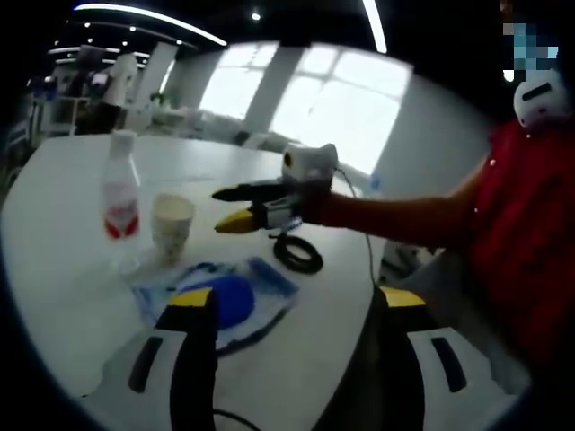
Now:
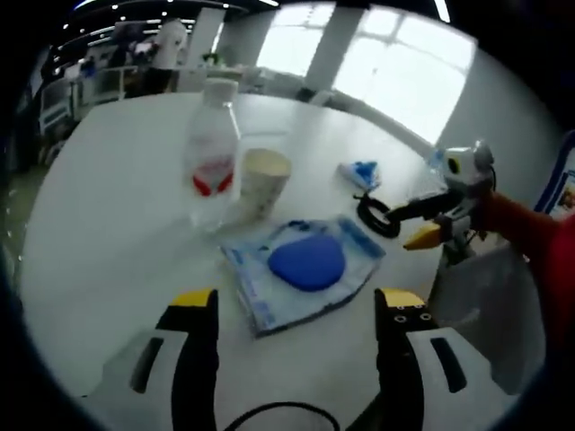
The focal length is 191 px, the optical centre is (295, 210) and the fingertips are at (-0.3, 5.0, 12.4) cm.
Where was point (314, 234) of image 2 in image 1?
[222, 275]
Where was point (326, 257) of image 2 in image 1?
[234, 296]
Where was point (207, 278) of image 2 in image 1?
[123, 316]
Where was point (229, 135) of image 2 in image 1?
[131, 182]
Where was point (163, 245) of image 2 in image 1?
[89, 282]
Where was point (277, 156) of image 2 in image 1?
[181, 201]
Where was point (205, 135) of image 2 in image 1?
[111, 182]
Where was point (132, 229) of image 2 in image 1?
[66, 265]
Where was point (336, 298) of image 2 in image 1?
[243, 335]
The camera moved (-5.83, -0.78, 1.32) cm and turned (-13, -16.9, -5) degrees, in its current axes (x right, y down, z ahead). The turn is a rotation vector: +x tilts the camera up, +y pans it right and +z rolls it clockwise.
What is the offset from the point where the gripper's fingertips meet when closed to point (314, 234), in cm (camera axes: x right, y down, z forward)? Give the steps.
Same point in image 1: (222, 275)
Lens distortion: too large to triangulate
Estimated depth ≈ 27.3 cm
Right of the camera = (x - centre x) · depth / focal length = (314 - 295) · 27.3 / 191 = 2.7 cm
Down from the camera = (y - centre y) · depth / focal length = (234 - 210) · 27.3 / 191 = 3.4 cm
From the fingertips = (right, down, depth) - fingertips = (2.7, 3.4, 27.3) - (-0.3, 5.0, 12.4) = (3.0, -1.6, 14.9) cm
Between the fingers? no
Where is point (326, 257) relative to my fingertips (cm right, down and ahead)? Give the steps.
Same point in image 1: (234, 296)
Lens distortion: too large to triangulate
Estimated depth ≈ 24.2 cm
Right of the camera ≈ 4.1 cm
Down from the camera ≈ 6.1 cm
From the fingertips = (right, down, depth) - fingertips = (4.1, 6.1, 24.2) - (-0.3, 5.0, 12.4) = (4.4, 1.1, 11.8) cm
Between the fingers? no
